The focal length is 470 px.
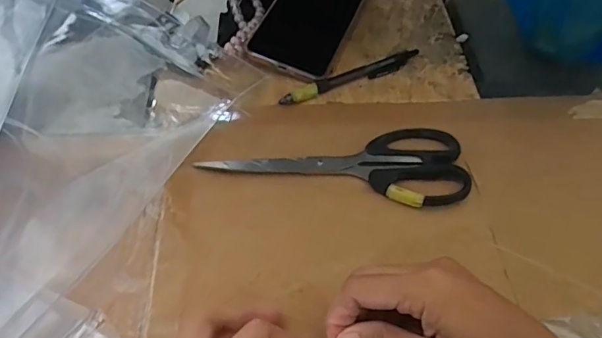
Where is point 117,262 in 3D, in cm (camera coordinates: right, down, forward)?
(-11.8, 6.0, 29.9)

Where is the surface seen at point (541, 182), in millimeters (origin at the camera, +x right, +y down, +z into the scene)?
(181, 10, 350)

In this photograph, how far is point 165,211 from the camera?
326mm

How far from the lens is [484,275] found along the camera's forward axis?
0.299 m

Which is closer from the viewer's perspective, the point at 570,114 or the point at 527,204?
the point at 527,204

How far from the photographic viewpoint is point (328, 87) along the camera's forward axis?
0.404 m

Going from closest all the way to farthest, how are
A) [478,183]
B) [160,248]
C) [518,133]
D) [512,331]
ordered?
[512,331] < [160,248] < [478,183] < [518,133]

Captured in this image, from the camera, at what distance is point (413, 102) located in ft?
1.308

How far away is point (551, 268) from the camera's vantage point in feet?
0.997

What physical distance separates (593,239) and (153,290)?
0.296m

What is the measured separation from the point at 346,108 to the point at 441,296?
0.211 meters

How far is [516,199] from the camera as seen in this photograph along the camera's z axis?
1.096ft

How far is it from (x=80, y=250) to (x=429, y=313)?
221mm

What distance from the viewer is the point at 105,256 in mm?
300

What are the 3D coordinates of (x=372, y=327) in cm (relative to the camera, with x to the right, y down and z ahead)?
(3.6, 8.1, 23.8)

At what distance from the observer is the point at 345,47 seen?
0.440 m

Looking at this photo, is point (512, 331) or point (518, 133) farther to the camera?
point (518, 133)

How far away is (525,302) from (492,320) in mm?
92

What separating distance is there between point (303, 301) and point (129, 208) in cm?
13.8

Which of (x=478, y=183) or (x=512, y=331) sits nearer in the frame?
(x=512, y=331)

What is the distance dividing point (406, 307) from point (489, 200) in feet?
0.463

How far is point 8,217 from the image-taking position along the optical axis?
0.293 meters

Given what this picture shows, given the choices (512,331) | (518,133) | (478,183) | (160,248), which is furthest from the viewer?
(518,133)
